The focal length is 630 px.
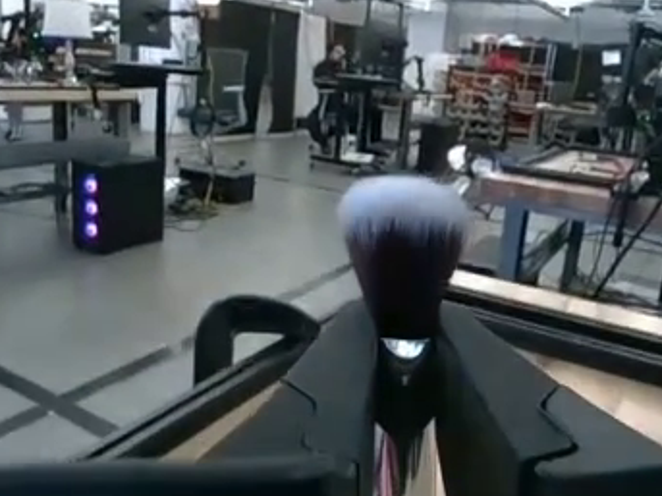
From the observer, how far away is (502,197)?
4.892 feet

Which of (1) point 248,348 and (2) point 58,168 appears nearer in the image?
(1) point 248,348

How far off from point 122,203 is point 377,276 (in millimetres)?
3225

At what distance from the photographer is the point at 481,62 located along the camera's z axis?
15.502ft

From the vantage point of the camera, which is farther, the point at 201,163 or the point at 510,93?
the point at 510,93

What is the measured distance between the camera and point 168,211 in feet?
12.404

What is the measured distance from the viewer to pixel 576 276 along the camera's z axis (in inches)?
84.94

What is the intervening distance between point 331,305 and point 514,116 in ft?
9.106

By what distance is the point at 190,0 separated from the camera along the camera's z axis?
5.036 meters

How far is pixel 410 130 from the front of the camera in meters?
4.905

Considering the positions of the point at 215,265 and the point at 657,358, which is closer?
the point at 657,358

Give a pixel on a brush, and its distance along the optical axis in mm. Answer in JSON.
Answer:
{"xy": [404, 294], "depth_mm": 90}

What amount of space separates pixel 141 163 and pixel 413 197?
3273 millimetres

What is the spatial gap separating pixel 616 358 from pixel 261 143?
5105 millimetres

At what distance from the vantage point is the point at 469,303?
2.133 ft

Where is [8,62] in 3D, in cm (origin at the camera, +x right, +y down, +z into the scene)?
(-160.4, -92.5, 313.6)

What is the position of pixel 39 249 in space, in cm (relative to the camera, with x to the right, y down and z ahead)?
(-139.6, 0.8, 304.9)

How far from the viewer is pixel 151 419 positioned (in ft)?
1.299
